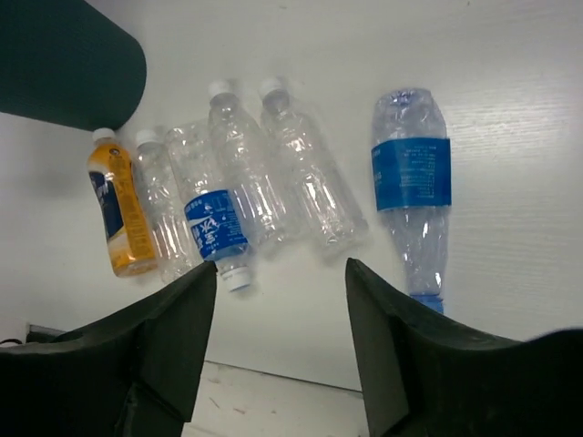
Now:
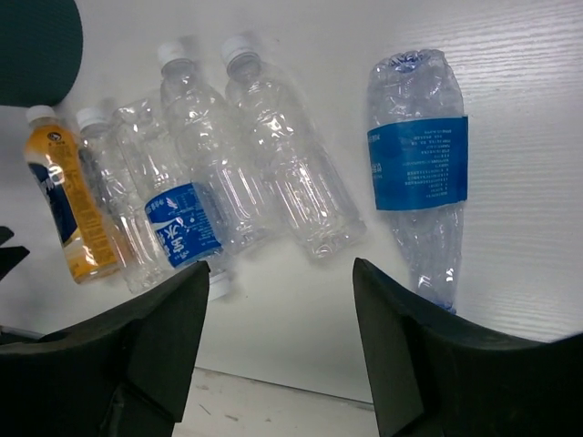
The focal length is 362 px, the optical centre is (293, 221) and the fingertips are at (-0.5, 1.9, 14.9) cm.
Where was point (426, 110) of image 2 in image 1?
[417, 133]
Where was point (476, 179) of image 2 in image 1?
[459, 191]
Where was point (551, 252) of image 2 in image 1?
[522, 251]
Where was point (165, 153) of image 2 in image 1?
[206, 164]
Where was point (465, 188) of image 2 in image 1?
[449, 196]
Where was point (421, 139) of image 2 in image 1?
[412, 152]
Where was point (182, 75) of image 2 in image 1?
[226, 105]
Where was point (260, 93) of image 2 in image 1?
[287, 121]
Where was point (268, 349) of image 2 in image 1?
[278, 341]
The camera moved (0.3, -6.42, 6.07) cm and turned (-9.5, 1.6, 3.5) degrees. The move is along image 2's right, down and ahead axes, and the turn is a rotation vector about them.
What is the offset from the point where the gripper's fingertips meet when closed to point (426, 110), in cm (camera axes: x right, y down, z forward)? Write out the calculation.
In image 1: (417, 133)
Lens distortion: small
Corrected for the turn = (417, 133) rotated by (9.5, -1.6, -3.5) degrees = (405, 60)
Shift in y = 60 - 110 = -50 px
Pixels from centre = 60 - 221 = -161 px
Depth = (focal length * move down - pixels from centre * move ahead) / shift = (362 * (-6.42) - (-161) * 6.07) / (-50) = (-2324.04 - (-977.27)) / (-50) = -1346.77 / (-50) = 26.9 cm
Right of the camera ≈ 10.0 cm
Down from the camera ≈ -8.3 cm
Offset = (right, down, depth) - fingertips = (10.0, -8.3, 26.9) - (-0.5, 1.9, 14.9) = (10.5, -10.2, 12.0) cm
Between the fingers? no
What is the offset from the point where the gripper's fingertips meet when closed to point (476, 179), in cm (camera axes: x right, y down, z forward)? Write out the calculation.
In image 1: (459, 191)
Lens distortion: small
Corrected for the turn = (459, 191) rotated by (9.5, -1.6, -3.5) degrees = (448, 120)
Shift in y = 120 - 179 = -59 px
Pixels from centre = 120 - 221 = -101 px
Depth = (focal length * move down - pixels from centre * move ahead) / shift = (362 * (-6.42) - (-101) * 6.07) / (-59) = (-2324.04 - (-613.07)) / (-59) = -1710.97 / (-59) = 29.0 cm
Right of the camera ≈ 14.9 cm
Down from the camera ≈ -3.4 cm
Offset = (right, down, depth) - fingertips = (14.9, -3.4, 29.0) - (-0.5, 1.9, 14.9) = (15.4, -5.3, 14.1) cm
Between the fingers? no
